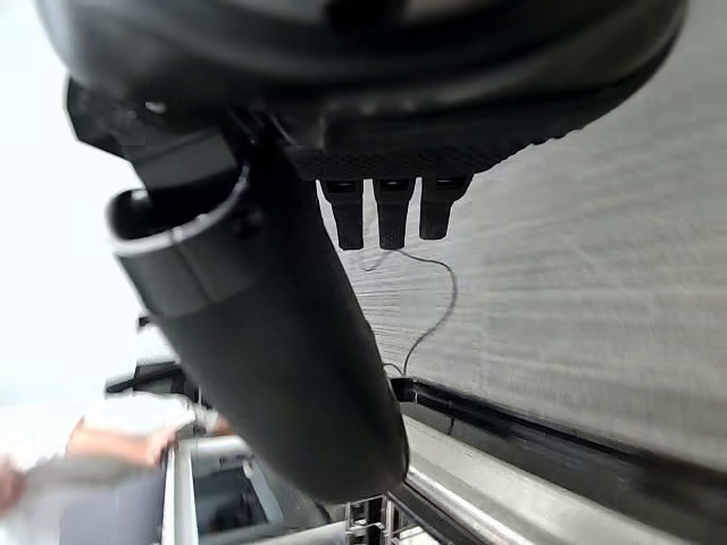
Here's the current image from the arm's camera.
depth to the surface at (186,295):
5 cm
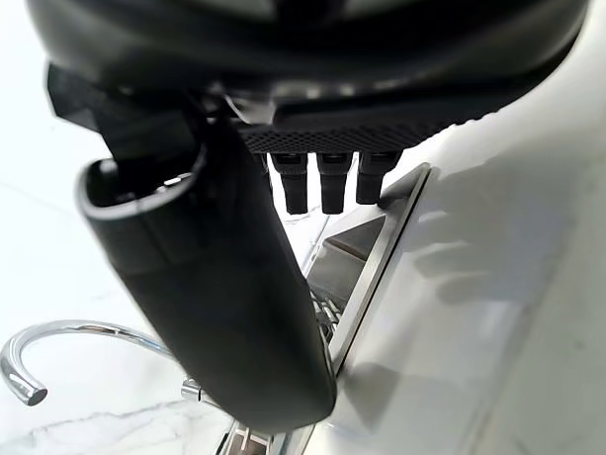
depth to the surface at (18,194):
52 cm
